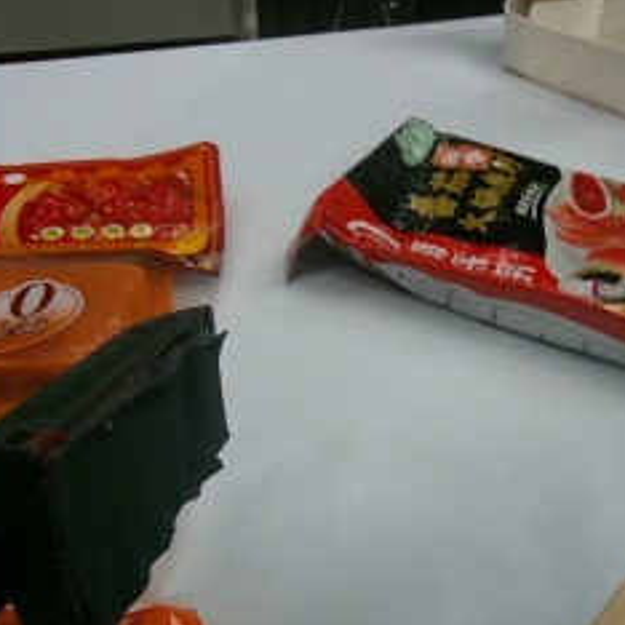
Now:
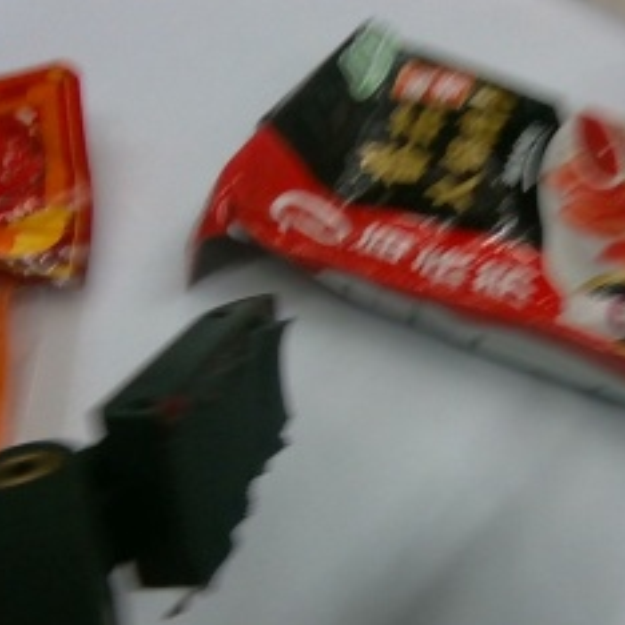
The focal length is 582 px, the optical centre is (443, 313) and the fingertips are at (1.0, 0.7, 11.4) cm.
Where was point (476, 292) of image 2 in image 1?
[495, 276]
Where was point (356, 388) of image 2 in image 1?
[407, 345]
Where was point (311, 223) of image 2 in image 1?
[375, 237]
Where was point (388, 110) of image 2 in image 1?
[430, 171]
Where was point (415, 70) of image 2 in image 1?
[450, 146]
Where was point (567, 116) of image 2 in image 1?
[566, 174]
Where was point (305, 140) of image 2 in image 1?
[371, 188]
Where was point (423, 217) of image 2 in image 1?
[456, 236]
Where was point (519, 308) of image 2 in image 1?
[527, 285]
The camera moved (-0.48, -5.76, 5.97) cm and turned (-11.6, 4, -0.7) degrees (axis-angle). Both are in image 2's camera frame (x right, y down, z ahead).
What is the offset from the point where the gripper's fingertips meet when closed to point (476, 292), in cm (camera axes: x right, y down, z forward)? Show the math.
Match in image 1: (495, 276)
Lens distortion: small
With the camera's turn undone = (495, 276) rotated by (11.6, -4, 0.7) degrees = (456, 155)
Shift in y = 155 - 292 = -137 px
Pixels from centre = 155 - 313 = -158 px
Depth = (focal length * move down - pixels from centre * move ahead) / shift = (582 * (-5.76) - (-158) * 5.97) / (-137) = (-3352.32 - (-943.26)) / (-137) = -2409.06 / (-137) = 17.6 cm
Right of the camera = (x - centre x) * depth / focal length = (476 - 443) * 17.6 / 582 = 1.0 cm
Down from the camera = (y - centre y) * depth / focal length = (292 - 313) * 17.6 / 582 = -0.6 cm
From the fingertips = (right, down, depth) - fingertips = (1.0, -0.6, 17.6) - (1.0, 0.7, 11.4) = (0.0, -1.3, 6.2) cm
Between the fingers? no
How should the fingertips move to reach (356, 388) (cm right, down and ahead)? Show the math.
Match in image 1: (407, 345)
Lens distortion: small
With the camera's turn undone = (407, 345) rotated by (11.6, -4, 0.7) degrees = (366, 226)
Shift in y = 226 - 388 = -162 px
Pixels from centre = 226 - 313 = -87 px
Depth = (focal length * move down - pixels from centre * move ahead) / shift = (582 * (-5.76) - (-87) * 5.97) / (-162) = (-3352.32 - (-519.39)) / (-162) = -2832.93 / (-162) = 17.5 cm
Right of the camera = (x - centre x) * depth / focal length = (356 - 443) * 17.5 / 582 = -2.6 cm
Down from the camera = (y - centre y) * depth / focal length = (388 - 313) * 17.5 / 582 = 2.3 cm
From the fingertips = (right, down, depth) - fingertips = (-2.6, 2.3, 17.5) - (1.0, 0.7, 11.4) = (-3.6, 1.6, 6.1) cm
Between the fingers? no
